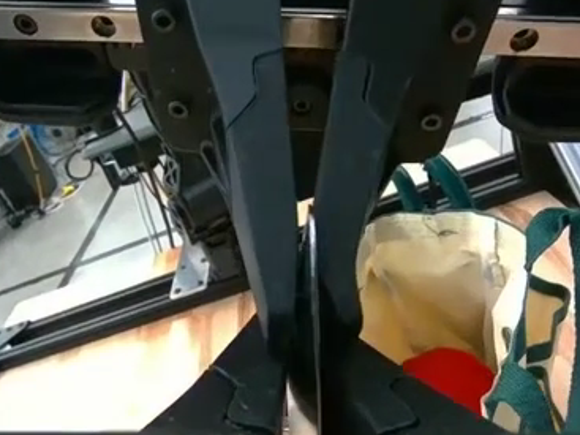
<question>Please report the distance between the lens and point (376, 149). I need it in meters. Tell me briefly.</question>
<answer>The distance from the camera to point (376, 149) is 0.092 m.</answer>
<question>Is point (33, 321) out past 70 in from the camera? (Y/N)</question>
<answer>N</answer>
